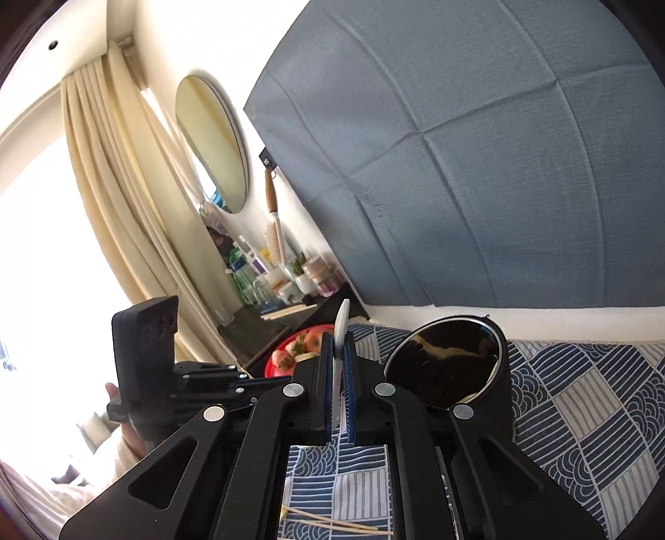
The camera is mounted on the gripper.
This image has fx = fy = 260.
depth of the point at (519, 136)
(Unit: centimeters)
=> 19.8 centimeters, roughly.
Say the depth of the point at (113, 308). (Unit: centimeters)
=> The camera is 80.2 centimeters from the point at (113, 308).
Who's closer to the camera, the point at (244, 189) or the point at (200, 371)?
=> The nearer one is the point at (200, 371).
